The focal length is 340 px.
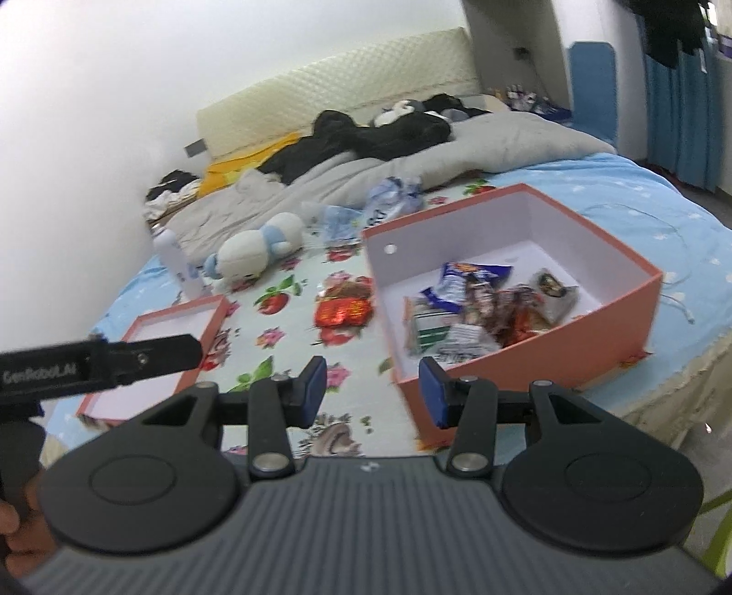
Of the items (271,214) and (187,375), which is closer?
(187,375)

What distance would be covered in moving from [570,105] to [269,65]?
5.996 ft

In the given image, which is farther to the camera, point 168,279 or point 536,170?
point 168,279

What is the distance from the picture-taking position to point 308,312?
0.600 metres

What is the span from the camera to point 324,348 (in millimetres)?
514

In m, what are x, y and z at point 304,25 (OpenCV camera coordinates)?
(-0.412, -1.576, 1.602)

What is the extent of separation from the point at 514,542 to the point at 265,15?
2.364 m

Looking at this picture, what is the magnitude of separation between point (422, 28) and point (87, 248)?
89.98 inches

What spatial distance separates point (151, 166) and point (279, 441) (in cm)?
249.2

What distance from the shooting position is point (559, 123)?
1568 millimetres

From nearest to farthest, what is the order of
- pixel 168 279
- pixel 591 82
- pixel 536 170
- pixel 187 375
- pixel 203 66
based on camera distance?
pixel 187 375, pixel 536 170, pixel 168 279, pixel 591 82, pixel 203 66

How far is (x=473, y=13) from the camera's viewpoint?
1530mm

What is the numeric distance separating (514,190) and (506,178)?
32.0cm

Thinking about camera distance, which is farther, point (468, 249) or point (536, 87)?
point (536, 87)

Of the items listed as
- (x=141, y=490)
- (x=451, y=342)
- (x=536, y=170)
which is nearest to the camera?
(x=141, y=490)

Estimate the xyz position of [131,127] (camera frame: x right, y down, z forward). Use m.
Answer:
(-1.610, -1.048, 1.668)

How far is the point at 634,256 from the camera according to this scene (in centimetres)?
29.6

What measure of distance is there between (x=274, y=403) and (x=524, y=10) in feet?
7.667

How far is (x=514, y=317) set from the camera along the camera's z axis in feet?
1.260

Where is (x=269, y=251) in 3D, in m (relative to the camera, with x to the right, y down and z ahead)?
(-0.231, -0.073, 0.742)

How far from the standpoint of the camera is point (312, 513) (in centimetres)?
4.3

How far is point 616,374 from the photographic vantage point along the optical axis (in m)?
0.310

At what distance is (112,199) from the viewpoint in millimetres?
1507
